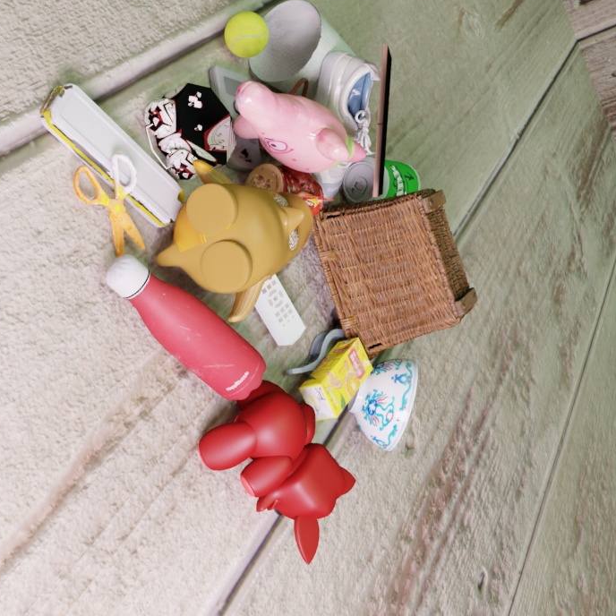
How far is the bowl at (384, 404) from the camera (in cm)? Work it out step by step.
Opposite edges: (411, 360), (373, 443)
Physical span across the line of sight: about 13.9 cm
Apparent span = sqrt((411 - 373)^2 + (443 - 360)^2) = 91 px
Focal length: about 820 px
Distance = focal length * physical span / apparent span = 820 * 13.9 / 91 = 125.3 cm
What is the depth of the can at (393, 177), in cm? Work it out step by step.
Opposite edges: (341, 187), (418, 175)
Physical span across the line of sight: about 13.4 cm
Apparent span = sqrt((418 - 341)^2 + (187 - 175)^2) = 78 px
Distance = focal length * physical span / apparent span = 820 * 13.4 / 78 = 140.9 cm
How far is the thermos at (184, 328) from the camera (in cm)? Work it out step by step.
Opposite edges: (112, 262), (256, 388)
Physical span across the line of sight: about 22.8 cm
Apparent span = sqrt((256 - 112)^2 + (388 - 262)^2) = 191 px
Distance = focal length * physical span / apparent span = 820 * 22.8 / 191 = 97.9 cm
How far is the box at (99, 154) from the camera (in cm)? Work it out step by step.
Opposite edges: (49, 94), (176, 217)
Physical span across the line of sight: about 21.1 cm
Apparent span = sqrt((176 - 49)^2 + (217 - 94)^2) = 177 px
Distance = focal length * physical span / apparent span = 820 * 21.1 / 177 = 97.8 cm
